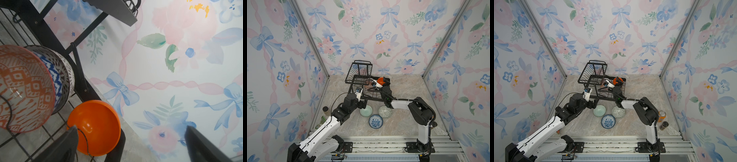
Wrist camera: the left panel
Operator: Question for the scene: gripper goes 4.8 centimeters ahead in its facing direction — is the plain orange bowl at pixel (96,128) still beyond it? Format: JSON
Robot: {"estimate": true}
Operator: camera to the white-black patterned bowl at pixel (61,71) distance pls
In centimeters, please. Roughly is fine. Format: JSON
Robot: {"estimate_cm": 18}
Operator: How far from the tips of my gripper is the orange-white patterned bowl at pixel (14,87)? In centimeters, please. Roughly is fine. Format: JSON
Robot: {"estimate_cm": 23}
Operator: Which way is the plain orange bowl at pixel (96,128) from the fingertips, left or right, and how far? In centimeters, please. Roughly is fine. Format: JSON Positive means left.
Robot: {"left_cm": 8}
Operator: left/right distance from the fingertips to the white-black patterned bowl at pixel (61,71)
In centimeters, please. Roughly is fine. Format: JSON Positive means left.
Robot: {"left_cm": 11}
